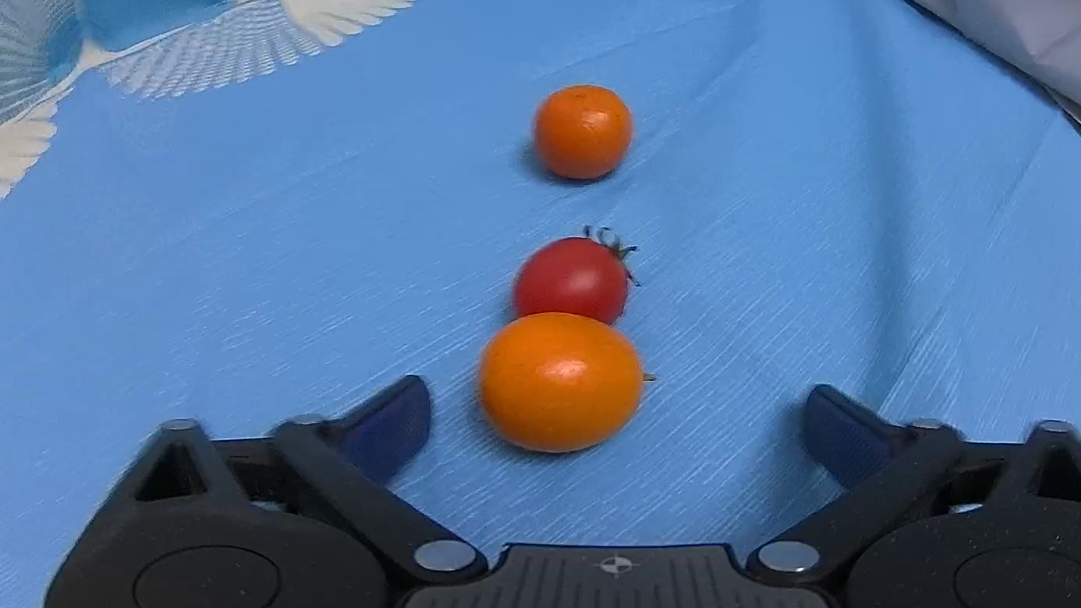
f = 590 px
**which one closer to camera, the small orange fruit near (561,379) or the blue cloth near (847,200)?**
small orange fruit

**Quick check: the small orange fruit near (561,379) wider than 2 inches? True or false?**
False.

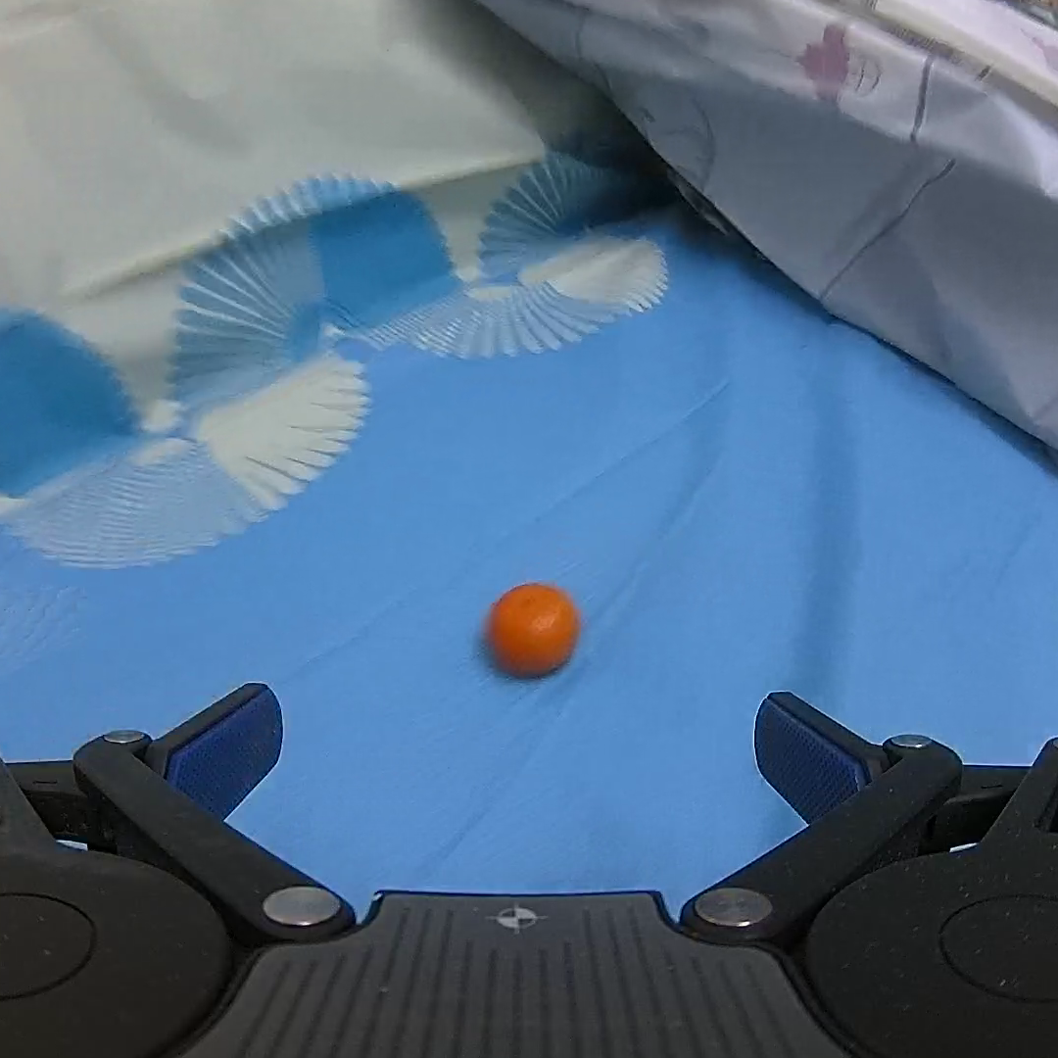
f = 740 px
**Quick check: the orange fruit near (534,627) wider than 3.5 inches? True or false?**
False.

